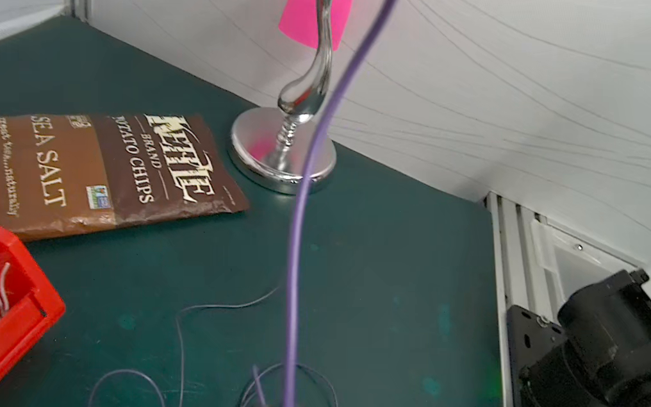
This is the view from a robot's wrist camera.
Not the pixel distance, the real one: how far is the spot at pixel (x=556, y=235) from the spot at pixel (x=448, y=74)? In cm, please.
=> 27.1
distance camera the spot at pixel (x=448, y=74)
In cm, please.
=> 60.4
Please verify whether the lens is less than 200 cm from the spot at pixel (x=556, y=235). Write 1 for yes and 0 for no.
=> 1
